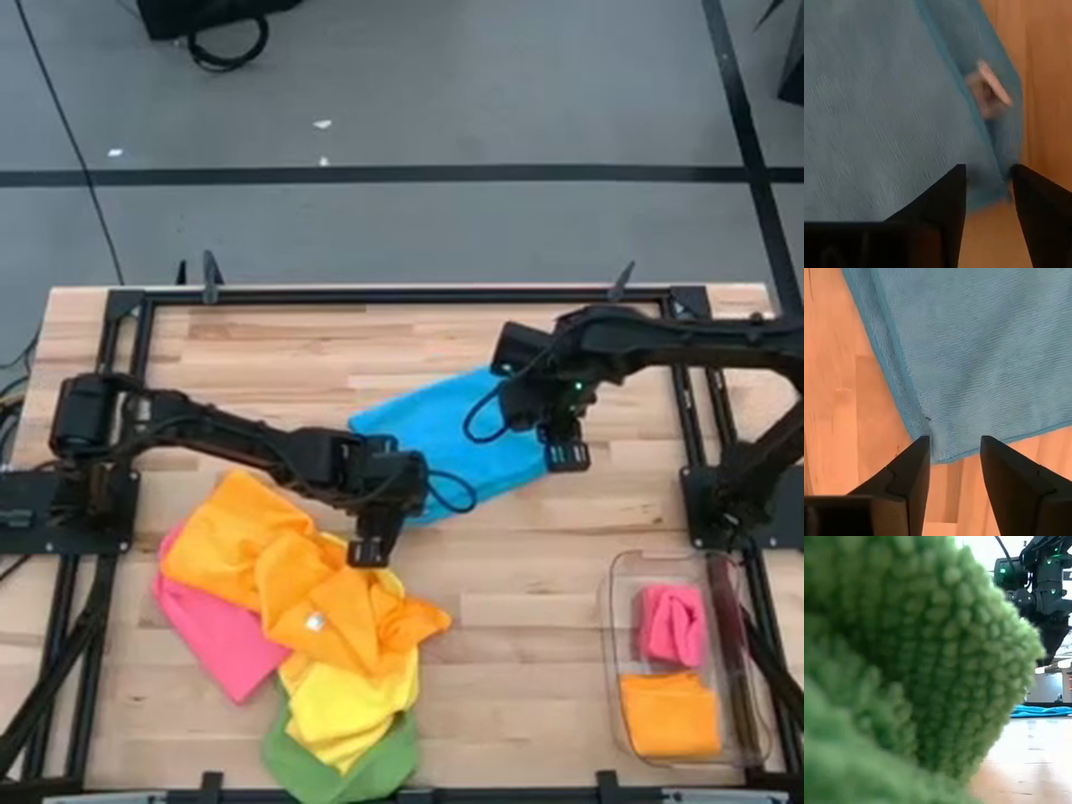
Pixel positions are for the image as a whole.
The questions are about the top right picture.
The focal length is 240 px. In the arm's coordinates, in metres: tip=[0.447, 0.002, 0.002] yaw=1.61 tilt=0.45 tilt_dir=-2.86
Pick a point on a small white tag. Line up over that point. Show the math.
Small white tag: pixel (988, 84)
Going straight down, the gripper lands at: (994, 177)
Gap right in the image ≈ -0.002 m
Gap up in the image ≈ 0.043 m
Image right, in the arm's axes = (cos(yaw), sin(yaw)) = (cos(1.61), sin(1.61)) = (-0.039, 0.999)
Image up, in the arm's axes = (-sin(yaw), cos(yaw)) = (-0.999, -0.039)
Move = gap right × image right + gap up × image up = -0.002 × (-0.039, 0.999) + 0.043 × (-0.999, -0.039) = (-0.043, -0.004) m
New position = tip + move = (0.447, 0.002) + (-0.043, -0.004) = (0.404, -0.002) m
Length of the move = √((-0.043)² + (-0.004)²) = 0.043 m
Lined up before the move (within 0.02 m)? 0.043 ≥ 0.02, so no
